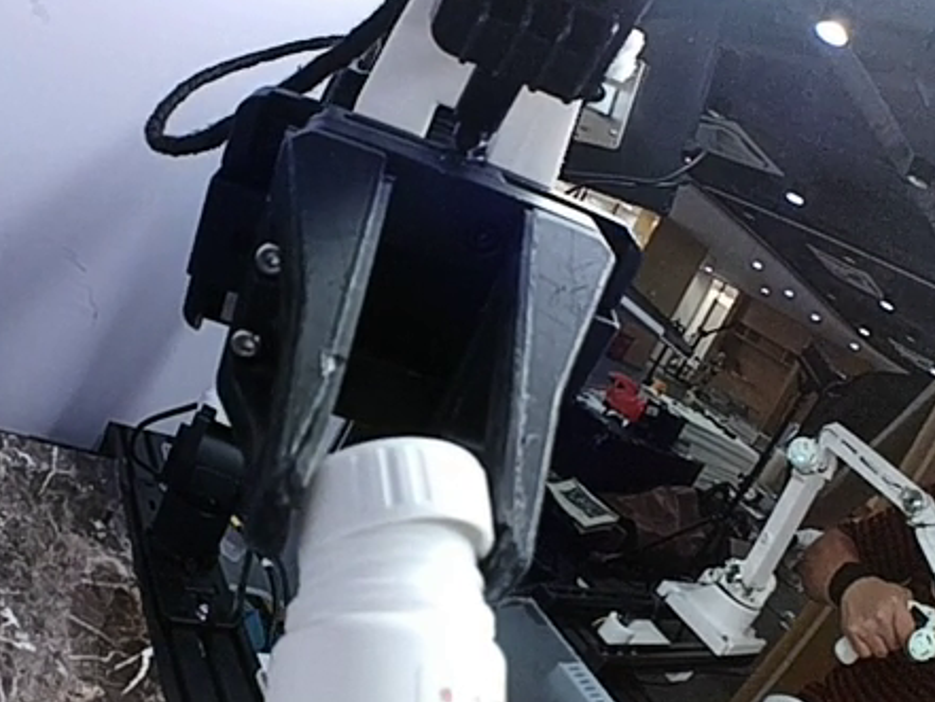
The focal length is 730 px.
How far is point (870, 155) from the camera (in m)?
3.67
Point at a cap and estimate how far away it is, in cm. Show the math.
Position in the image: (384, 482)
Opposite edges: (310, 489), (488, 498)
Size in the image = sqrt((488 - 310)**2 + (498 - 489)**2) = 178 px
True size ~ 2.5 cm
Distance = focal length * true size / size in the image = 730 * 2.5 / 178 = 10.3 cm
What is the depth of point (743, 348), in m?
4.83
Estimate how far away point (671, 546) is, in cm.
335.8
